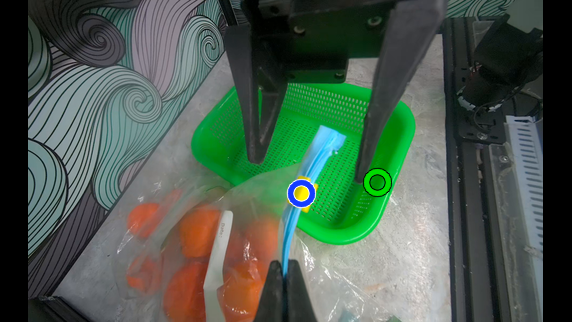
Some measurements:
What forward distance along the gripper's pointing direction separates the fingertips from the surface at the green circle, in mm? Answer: 167
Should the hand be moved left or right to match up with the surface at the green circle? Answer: right
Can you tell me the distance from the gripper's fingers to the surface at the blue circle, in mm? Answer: 41
